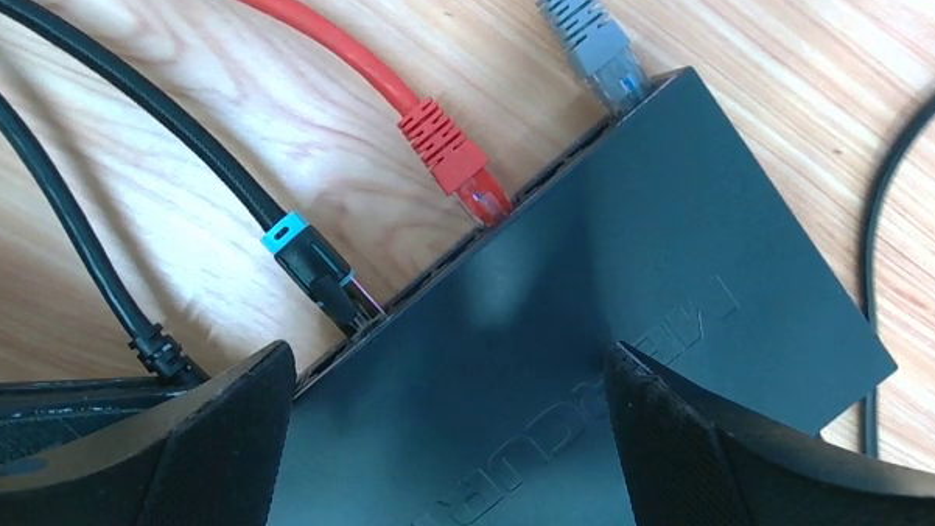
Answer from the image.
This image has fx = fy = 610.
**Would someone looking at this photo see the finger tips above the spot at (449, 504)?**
yes

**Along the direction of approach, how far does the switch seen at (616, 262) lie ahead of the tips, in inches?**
approximately 0.6 in

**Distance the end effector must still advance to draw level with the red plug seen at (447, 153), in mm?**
approximately 34 mm

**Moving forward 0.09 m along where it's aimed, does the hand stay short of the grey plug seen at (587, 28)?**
no

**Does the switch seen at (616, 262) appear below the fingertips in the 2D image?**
no

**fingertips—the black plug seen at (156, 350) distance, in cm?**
approximately 7.3 cm

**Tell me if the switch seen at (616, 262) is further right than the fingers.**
yes

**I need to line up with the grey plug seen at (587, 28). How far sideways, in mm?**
32 mm to the right

